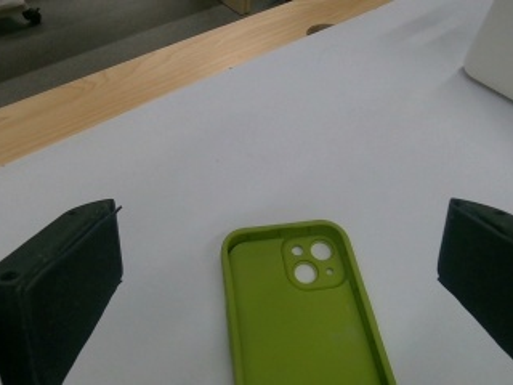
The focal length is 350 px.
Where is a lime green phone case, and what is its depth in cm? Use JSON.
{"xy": [302, 324], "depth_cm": 18.5}
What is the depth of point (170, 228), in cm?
22.3
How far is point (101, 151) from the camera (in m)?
0.26
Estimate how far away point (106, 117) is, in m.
0.31
